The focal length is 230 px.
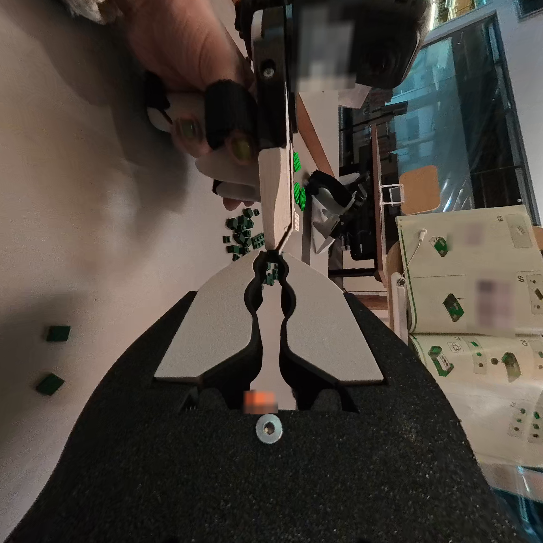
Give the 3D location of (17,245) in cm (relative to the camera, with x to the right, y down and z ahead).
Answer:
(-12.5, -1.3, 11.2)

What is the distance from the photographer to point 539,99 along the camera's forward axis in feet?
10.224

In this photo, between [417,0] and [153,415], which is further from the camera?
[417,0]

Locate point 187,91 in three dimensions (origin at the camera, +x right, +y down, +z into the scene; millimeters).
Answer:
(-56, -120, 152)

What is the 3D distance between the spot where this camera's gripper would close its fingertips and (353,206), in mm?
375

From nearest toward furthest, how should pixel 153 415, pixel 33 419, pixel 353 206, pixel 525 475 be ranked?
pixel 153 415 < pixel 33 419 < pixel 353 206 < pixel 525 475

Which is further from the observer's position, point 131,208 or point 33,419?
point 131,208

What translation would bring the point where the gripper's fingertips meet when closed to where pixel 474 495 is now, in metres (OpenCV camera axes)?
(0.039, 0.053, -0.100)

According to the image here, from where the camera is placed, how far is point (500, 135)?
332.6 cm

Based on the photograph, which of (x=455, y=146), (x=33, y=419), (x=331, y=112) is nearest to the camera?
(x=33, y=419)

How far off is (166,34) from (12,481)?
0.781 ft

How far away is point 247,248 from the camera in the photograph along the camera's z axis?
26.4 cm

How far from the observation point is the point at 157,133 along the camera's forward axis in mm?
182

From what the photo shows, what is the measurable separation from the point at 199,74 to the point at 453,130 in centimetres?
510.8

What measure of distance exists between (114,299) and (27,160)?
0.085m

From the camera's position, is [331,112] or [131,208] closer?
[131,208]

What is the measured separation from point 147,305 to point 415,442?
0.560 feet

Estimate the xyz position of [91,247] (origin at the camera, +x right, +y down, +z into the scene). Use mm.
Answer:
(-110, -15, 139)

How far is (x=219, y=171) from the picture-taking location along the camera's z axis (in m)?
0.142

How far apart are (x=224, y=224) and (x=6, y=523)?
231 millimetres

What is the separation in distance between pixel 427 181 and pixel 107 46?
1.994 metres

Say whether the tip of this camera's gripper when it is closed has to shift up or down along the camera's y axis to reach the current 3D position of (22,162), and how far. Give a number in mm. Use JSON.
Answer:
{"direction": "up", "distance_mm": 45}

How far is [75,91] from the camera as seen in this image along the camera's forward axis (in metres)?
0.136

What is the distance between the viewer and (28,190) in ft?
0.381

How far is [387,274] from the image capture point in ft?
1.240

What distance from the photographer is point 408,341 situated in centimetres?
35.5

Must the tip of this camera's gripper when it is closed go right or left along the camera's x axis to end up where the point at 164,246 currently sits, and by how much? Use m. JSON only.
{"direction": "left", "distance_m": 0.086}
